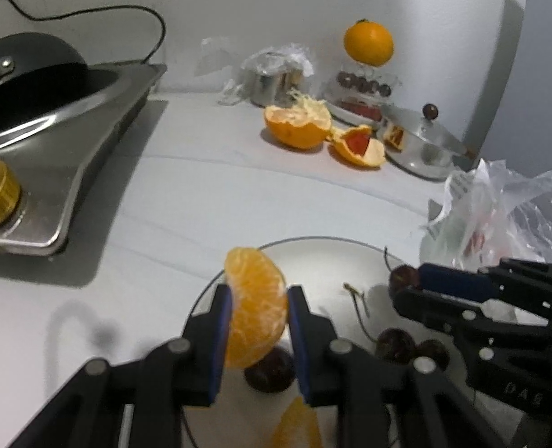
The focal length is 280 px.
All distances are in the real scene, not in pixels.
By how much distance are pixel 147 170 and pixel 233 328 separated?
0.232 meters

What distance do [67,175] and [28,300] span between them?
0.103 m

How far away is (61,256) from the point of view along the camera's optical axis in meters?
0.173

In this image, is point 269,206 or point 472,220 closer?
point 472,220

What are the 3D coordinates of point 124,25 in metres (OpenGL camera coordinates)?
(-0.282, 0.386, -0.370)

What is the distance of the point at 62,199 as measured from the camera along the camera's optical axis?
0.402 ft

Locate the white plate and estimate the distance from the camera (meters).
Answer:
(330,250), 0.193 meters

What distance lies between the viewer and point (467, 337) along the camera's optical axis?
0.098m

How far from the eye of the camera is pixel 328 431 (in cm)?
11.8

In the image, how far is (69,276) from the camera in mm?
162

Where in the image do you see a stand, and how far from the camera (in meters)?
(366, 85), 0.459 meters

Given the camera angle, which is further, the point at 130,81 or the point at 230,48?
the point at 230,48

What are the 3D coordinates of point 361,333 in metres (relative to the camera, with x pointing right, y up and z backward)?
(0.058, -0.074, -0.170)

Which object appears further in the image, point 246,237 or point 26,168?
point 246,237

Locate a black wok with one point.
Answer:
(29, 83)

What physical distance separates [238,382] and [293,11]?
2.010 feet

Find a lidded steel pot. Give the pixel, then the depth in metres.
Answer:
(426,146), 0.360 metres

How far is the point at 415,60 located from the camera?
572mm

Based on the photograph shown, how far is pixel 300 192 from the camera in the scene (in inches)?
11.65

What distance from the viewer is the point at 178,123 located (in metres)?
0.380

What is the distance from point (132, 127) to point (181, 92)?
20.1 centimetres
